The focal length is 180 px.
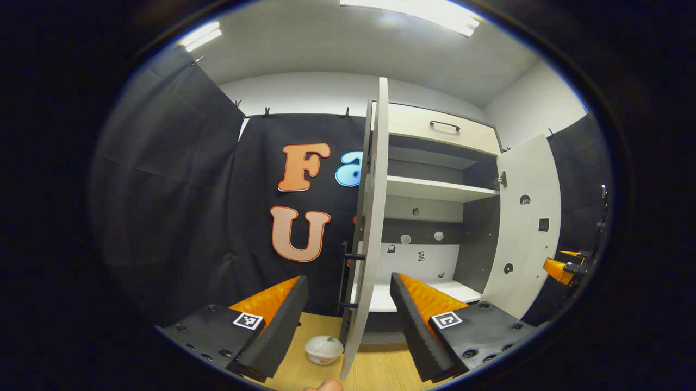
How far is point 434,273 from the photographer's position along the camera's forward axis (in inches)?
8.29

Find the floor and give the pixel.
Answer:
(380, 374)

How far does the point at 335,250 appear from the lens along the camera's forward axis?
8.73 inches

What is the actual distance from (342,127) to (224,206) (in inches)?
9.29

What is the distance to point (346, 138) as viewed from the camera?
0.796 feet

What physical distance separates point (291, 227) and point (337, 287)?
11.8 centimetres

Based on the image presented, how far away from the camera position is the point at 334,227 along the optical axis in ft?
0.740

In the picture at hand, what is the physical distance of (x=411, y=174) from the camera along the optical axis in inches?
9.05

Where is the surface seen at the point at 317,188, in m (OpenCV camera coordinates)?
(-0.039, -0.013, 0.233)

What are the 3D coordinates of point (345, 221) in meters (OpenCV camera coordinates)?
(-0.002, 0.037, 0.226)

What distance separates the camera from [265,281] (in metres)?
0.217

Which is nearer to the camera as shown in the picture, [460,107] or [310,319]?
[310,319]

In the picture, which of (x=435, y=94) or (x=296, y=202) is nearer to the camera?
(x=296, y=202)

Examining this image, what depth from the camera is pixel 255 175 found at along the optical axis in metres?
0.239

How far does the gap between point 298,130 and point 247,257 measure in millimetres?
240

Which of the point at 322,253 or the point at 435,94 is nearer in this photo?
the point at 322,253

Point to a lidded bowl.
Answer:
(323, 348)

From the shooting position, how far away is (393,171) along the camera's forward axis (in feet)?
0.762

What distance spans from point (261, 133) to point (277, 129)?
0.029 meters
